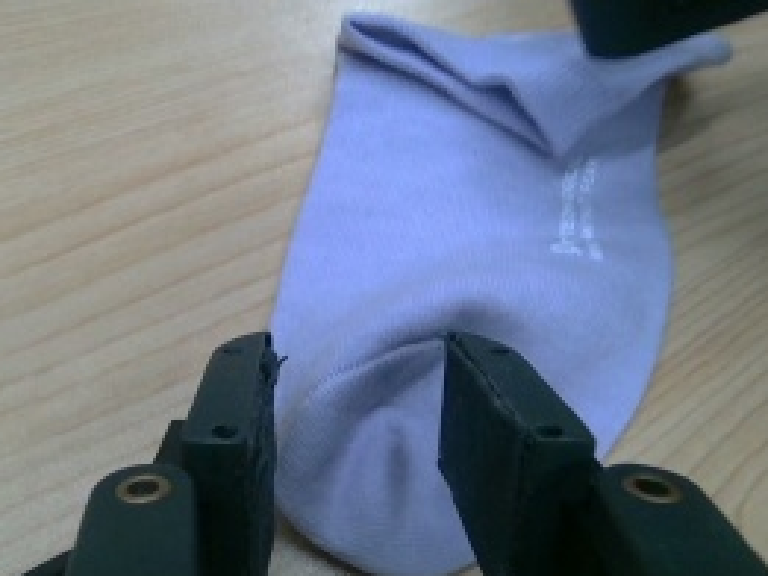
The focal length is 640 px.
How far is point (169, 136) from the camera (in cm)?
16.4
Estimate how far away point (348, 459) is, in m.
0.100
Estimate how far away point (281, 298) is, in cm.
13.9
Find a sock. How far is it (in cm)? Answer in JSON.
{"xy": [484, 230], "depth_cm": 13.9}
